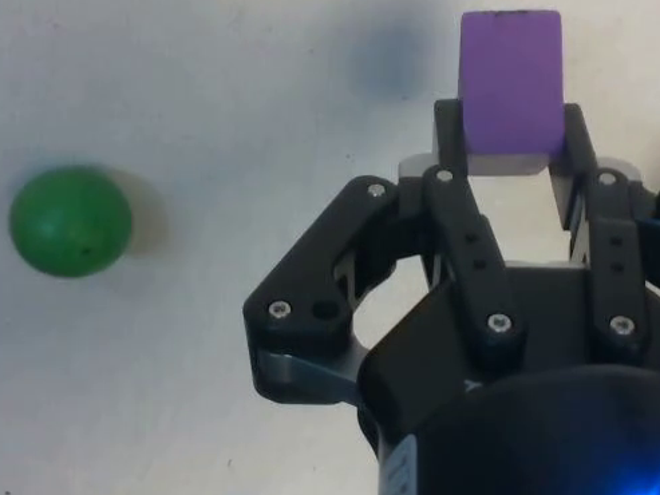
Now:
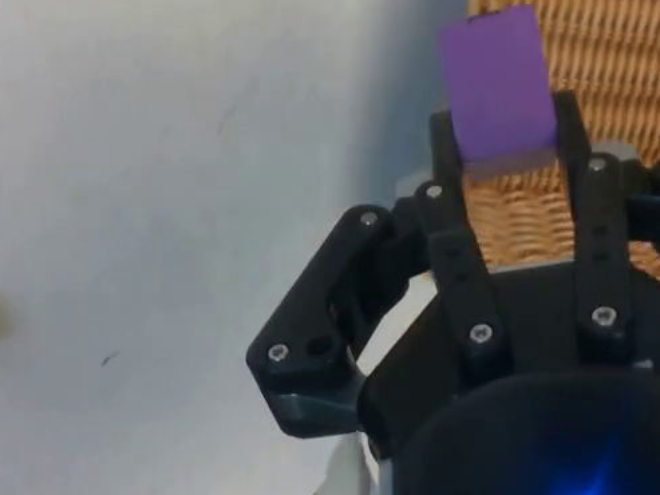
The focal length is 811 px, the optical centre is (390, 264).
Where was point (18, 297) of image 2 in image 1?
[187, 212]
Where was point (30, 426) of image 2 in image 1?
[122, 364]
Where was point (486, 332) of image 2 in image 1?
moved
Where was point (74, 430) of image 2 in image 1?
[173, 380]
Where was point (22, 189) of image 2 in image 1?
[262, 81]
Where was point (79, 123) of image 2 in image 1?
[379, 18]
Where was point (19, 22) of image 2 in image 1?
out of view
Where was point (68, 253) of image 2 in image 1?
[278, 175]
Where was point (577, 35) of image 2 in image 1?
out of view
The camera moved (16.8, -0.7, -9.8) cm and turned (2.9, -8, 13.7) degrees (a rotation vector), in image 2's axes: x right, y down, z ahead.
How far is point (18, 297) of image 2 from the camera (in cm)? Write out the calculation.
In image 1: (187, 212)
Lens distortion: small
Corrected for the turn = (187, 212) rotated by (-2.9, 8, -13.7) degrees = (302, 289)
Parallax in x = 302 - 18 = 284 px
Pixels from centre = 302 - 390 = -88 px
Depth = (focal length * move right - pixels from centre * move ahead) / parallax = (811 * 16.8 - (-88) * (-9.8)) / 284 = (13624.8 - 862.4) / 284 = 12762.4 / 284 = 44.9 cm
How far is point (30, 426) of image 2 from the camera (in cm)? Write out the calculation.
In image 1: (122, 364)
Lens distortion: small
Corrected for the turn = (122, 364) rotated by (-2.9, 8, -13.7) degrees = (275, 448)
Parallax in x = 275 - 30 = 245 px
Pixels from centre = 275 - 390 = -115 px
Depth = (focal length * move right - pixels from centre * move ahead) / parallax = (811 * 16.8 - (-115) * (-9.8)) / 245 = (13624.8 - 1127) / 245 = 12497.8 / 245 = 51.0 cm
